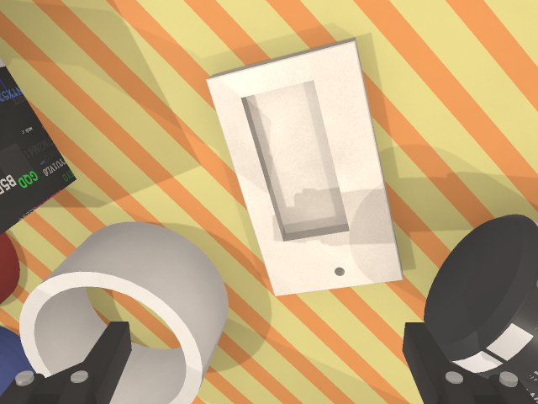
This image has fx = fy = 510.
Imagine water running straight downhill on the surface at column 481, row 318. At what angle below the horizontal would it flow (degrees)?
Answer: ~89°
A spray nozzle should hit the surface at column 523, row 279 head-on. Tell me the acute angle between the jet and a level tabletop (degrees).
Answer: ~32°
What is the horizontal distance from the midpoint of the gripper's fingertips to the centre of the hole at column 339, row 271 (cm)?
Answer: ~2.8 cm
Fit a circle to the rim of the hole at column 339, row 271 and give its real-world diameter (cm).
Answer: ~0.5 cm
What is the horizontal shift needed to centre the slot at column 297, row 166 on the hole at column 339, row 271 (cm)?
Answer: ~5.6 cm
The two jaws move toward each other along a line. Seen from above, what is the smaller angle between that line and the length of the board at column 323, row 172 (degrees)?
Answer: ~74°
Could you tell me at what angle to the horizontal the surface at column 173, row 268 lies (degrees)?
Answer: ~90°
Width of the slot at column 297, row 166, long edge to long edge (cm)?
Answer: ~3.2 cm
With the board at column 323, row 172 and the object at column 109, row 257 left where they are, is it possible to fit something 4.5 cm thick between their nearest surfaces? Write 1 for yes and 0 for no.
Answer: 0
